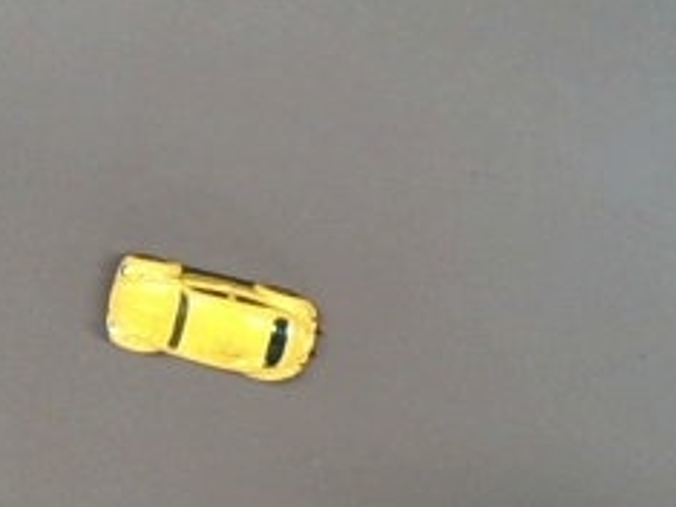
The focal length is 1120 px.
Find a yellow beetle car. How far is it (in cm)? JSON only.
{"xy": [220, 321], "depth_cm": 55.2}
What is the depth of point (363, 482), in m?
0.592
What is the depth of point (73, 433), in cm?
59.7
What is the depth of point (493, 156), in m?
0.564
